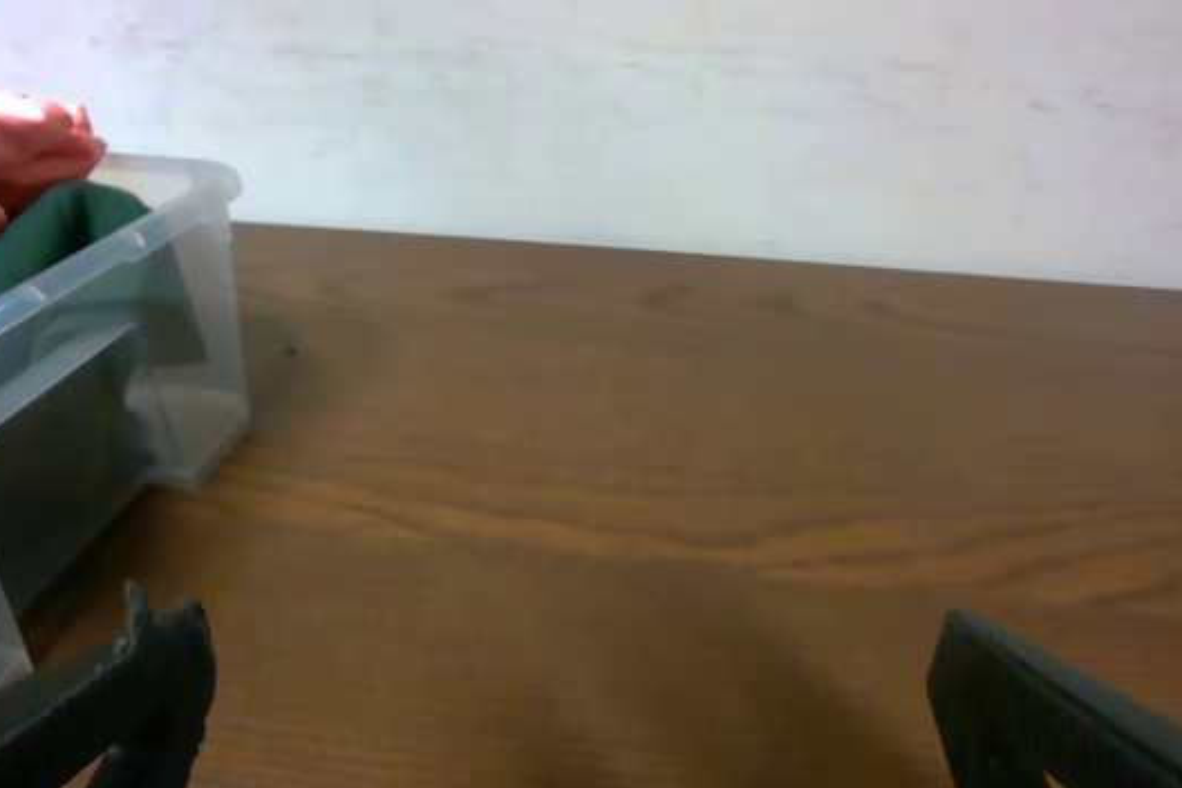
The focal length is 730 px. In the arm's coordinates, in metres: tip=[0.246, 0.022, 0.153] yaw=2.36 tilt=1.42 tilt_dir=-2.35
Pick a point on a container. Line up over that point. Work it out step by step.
Container: pixel (68, 401)
Spot straight below the gripper: below the image
Gap right in the image ~ -0.199 m
Gap up in the image ~ 0.170 m
Image right, in the arm's axes = (cos(yaw), sin(yaw)) = (cos(2.36), sin(2.36)) = (-0.710, 0.704)
Image up, in the arm's axes = (-sin(yaw), cos(yaw)) = (-0.704, -0.710)
Move = gap right * image right + gap up * image up = -0.199 * (-0.710, 0.704) + 0.170 * (-0.704, -0.710) = (0.022, -0.261) m
New position = tip + move = (0.246, 0.022) + (0.022, -0.261) = (0.268, -0.239) m
Distance to move = sqrt(0.022**2 + (-0.261)**2) = 0.262 m
Lined up to begin with (within 0.02 m)? 0.262 >= 0.02, so no
